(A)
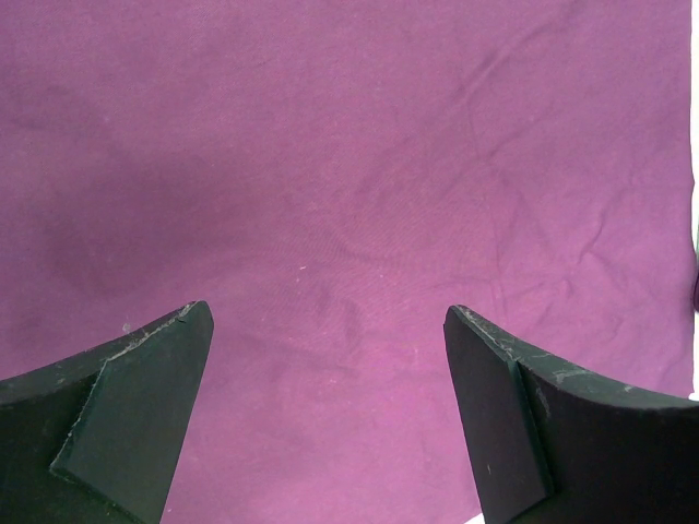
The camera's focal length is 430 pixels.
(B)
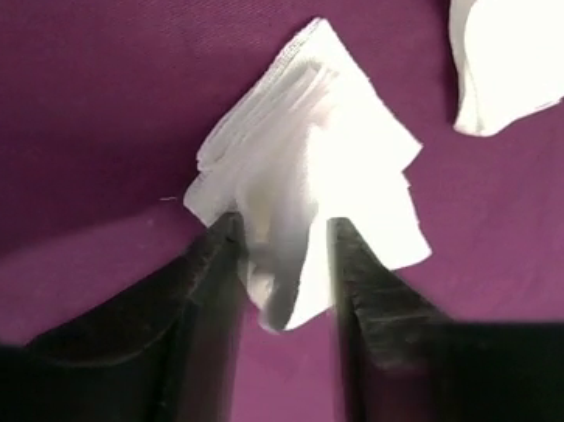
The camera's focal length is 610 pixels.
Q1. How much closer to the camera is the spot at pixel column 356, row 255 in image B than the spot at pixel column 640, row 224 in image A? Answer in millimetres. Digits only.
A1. 213

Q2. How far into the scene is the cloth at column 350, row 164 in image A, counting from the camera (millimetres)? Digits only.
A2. 252

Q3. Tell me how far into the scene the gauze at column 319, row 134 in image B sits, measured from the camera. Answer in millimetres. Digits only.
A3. 143

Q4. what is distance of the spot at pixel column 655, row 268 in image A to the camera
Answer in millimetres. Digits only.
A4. 342

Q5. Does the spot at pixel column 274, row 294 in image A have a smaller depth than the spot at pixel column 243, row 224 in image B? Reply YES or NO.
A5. NO.

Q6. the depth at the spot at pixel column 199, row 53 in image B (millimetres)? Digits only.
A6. 140

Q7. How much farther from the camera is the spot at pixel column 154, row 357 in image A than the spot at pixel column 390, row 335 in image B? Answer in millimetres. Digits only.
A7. 31

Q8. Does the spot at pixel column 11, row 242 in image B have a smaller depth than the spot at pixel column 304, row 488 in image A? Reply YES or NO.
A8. YES.

